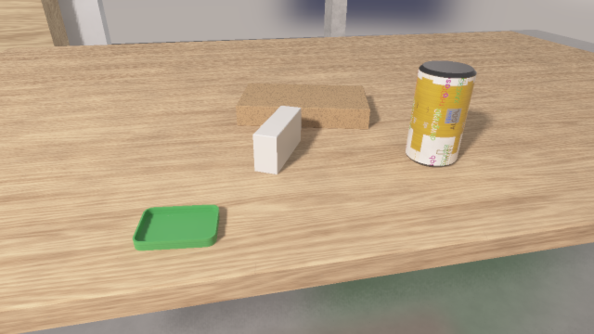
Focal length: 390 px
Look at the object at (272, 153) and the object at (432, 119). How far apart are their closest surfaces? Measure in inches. 5.8 inches
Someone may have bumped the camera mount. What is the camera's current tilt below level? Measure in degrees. 29 degrees
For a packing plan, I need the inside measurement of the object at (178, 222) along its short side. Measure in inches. 2.1 inches
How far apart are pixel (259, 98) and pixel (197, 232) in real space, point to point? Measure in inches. 12.0 inches
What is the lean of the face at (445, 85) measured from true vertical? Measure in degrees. 0 degrees
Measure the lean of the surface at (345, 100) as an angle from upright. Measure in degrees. 90 degrees
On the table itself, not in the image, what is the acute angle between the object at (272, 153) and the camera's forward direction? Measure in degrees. 16 degrees
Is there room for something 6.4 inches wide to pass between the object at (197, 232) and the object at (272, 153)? no
